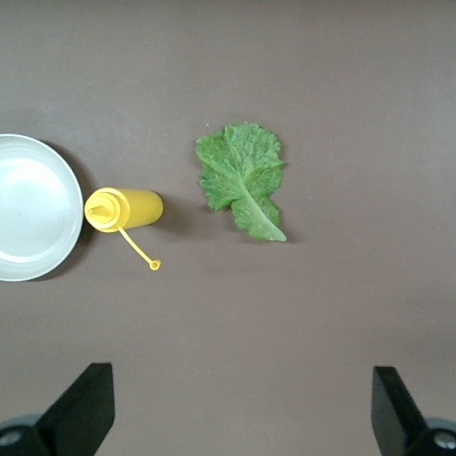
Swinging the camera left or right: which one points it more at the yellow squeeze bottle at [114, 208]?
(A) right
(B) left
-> B
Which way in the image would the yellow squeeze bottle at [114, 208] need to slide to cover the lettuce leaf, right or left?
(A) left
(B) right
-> B
